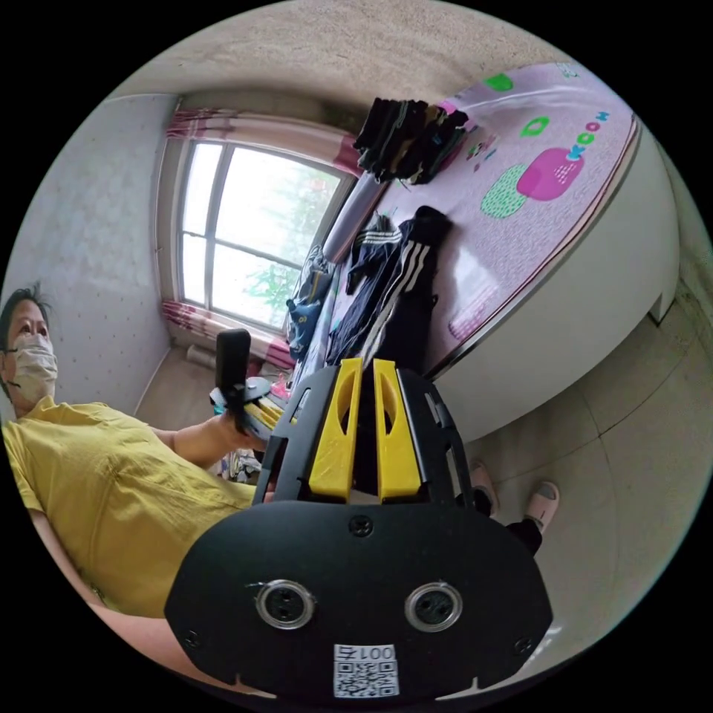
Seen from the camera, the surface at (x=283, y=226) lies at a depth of 205.4 centimetres.
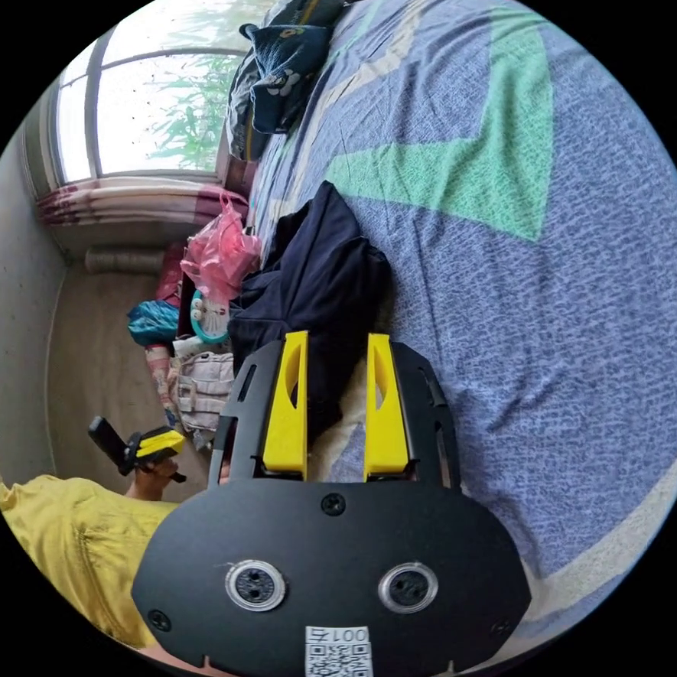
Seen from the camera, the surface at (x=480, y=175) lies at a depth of 10.1 centimetres.
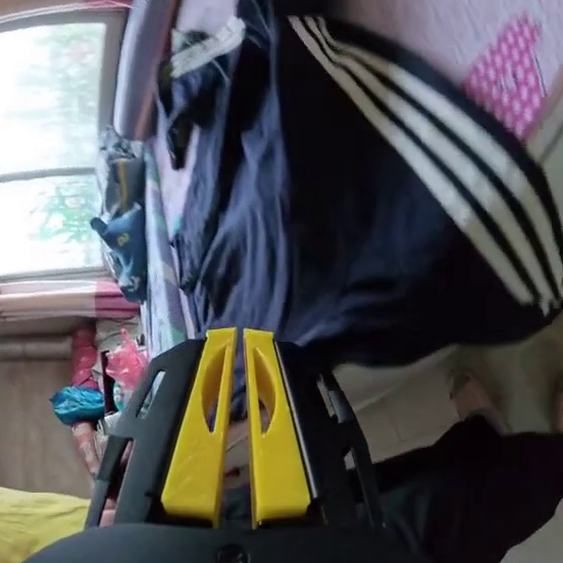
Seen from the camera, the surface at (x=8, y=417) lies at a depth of 204.4 centimetres.
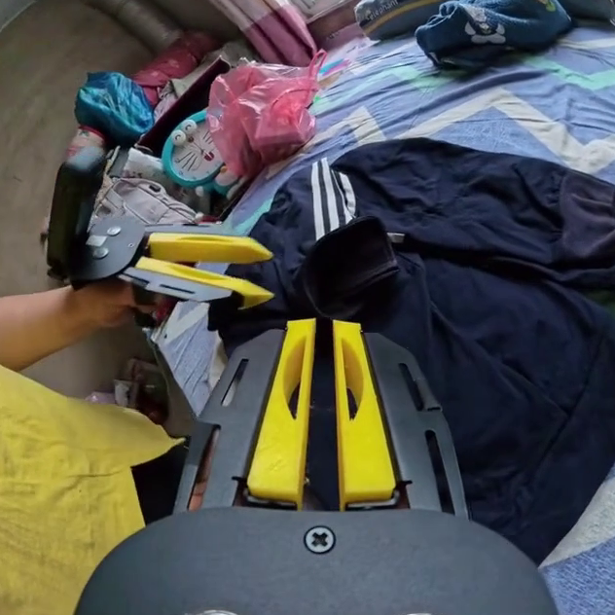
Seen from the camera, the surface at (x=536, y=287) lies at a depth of 20.8 centimetres.
